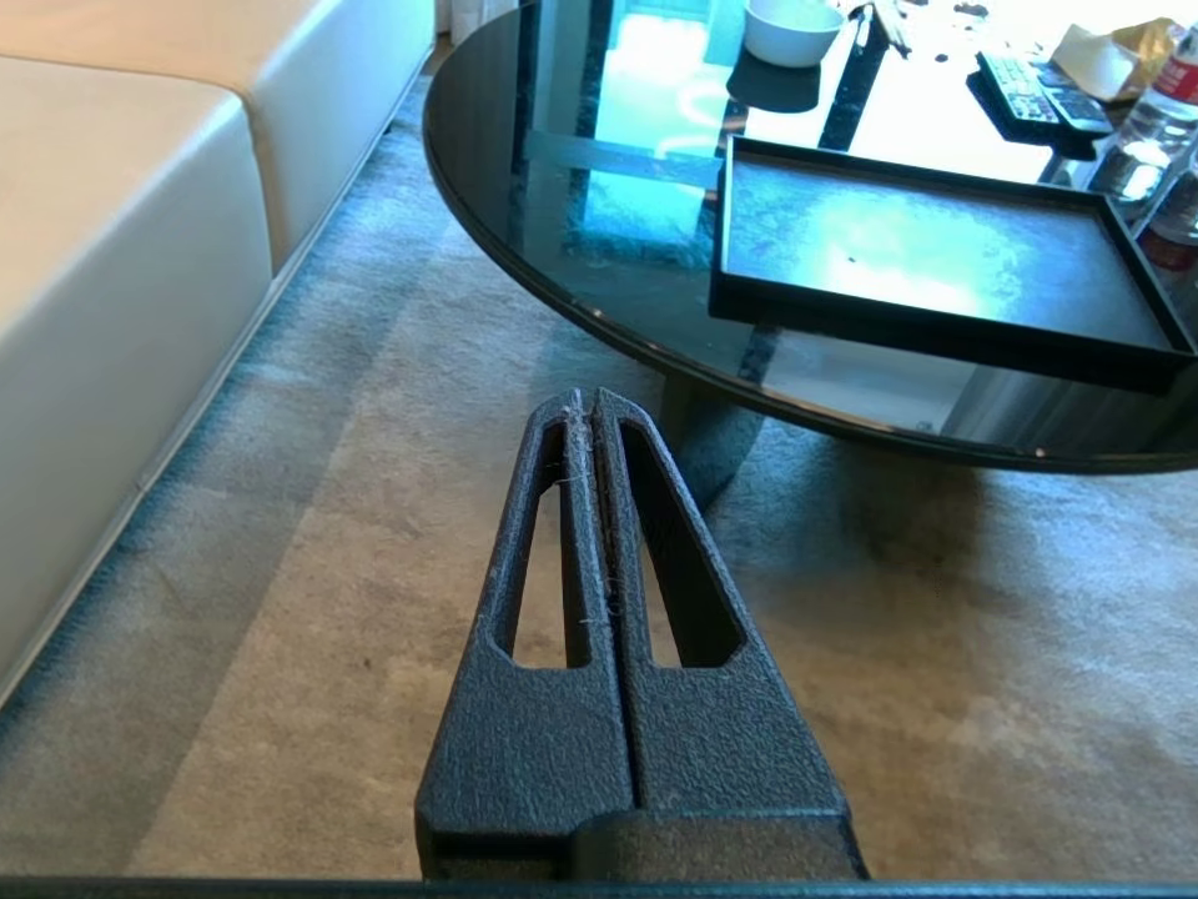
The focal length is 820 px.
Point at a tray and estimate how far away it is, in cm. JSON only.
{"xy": [941, 264], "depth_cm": 68.5}
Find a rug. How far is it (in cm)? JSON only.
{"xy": [1041, 632], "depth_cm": 96.6}
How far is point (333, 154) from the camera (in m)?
1.21
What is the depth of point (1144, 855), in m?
0.80
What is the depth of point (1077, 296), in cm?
66.5
